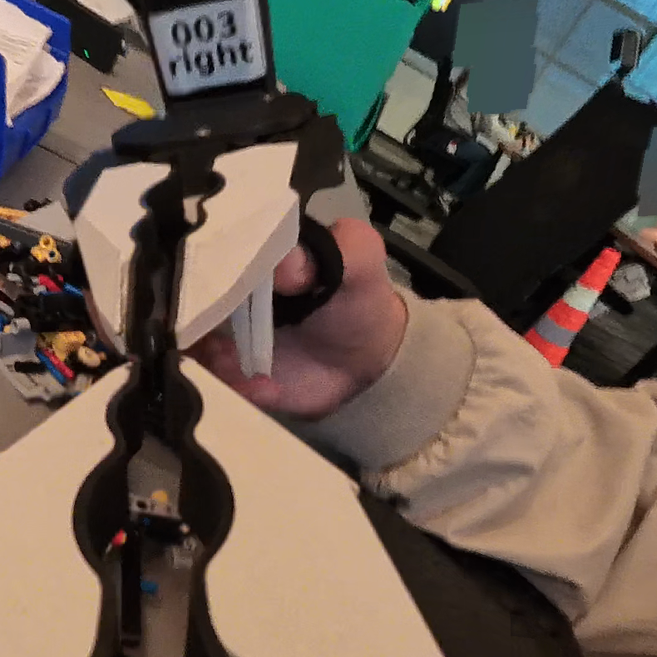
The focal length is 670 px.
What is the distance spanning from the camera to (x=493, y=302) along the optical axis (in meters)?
1.259

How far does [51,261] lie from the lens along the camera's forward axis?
1.210 feet

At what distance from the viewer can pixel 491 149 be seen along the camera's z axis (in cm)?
526.9

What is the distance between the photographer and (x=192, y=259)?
159 millimetres

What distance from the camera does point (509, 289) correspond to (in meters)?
1.263

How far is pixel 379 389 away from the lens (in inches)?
13.06

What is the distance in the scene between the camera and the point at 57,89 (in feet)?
1.835

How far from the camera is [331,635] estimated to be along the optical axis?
73 millimetres
